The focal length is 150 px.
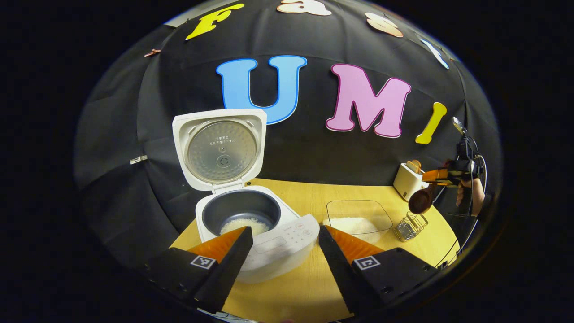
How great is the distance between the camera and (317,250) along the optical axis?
350mm

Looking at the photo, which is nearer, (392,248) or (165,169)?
(392,248)

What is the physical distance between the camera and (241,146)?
14.56 inches

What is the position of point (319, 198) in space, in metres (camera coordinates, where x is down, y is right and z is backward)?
(0.171, 0.148, -0.614)

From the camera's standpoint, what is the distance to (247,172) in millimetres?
428

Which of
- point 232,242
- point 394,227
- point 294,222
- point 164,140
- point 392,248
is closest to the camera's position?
point 232,242

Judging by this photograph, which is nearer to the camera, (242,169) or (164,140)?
(242,169)

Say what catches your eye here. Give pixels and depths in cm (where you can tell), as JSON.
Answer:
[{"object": "white rice cooker", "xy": [269, 251], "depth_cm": 17.9}, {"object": "white toaster", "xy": [407, 180], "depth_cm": 54.0}, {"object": "grey pot", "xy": [244, 211], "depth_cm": 42.6}, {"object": "wire chopstick holder", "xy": [410, 226]}, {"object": "dark wooden spoon", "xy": [421, 200]}]

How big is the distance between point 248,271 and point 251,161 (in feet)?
1.09

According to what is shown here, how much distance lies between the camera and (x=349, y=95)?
1.355 ft

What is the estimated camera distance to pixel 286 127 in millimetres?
525

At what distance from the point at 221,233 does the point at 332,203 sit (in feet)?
1.47

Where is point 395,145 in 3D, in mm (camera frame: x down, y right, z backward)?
(-101, 493, -513)

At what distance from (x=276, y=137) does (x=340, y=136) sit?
252 millimetres

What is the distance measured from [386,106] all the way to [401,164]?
15.30 inches

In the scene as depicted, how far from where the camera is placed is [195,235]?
0.35m

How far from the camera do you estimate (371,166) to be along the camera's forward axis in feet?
1.98

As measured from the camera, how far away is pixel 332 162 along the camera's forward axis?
2.010 ft
